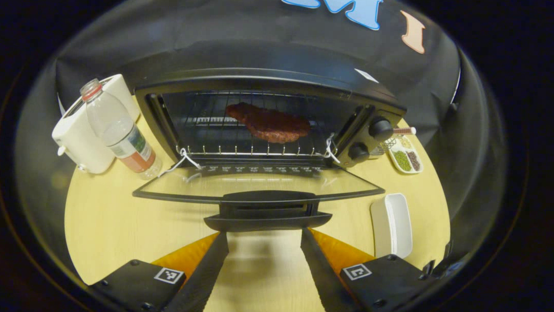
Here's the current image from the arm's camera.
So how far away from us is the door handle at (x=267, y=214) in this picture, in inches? 5.4
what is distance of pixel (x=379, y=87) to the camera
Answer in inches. 6.5
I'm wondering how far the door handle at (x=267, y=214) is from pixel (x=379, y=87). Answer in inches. 8.5
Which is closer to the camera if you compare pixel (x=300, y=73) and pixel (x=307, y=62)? pixel (x=300, y=73)
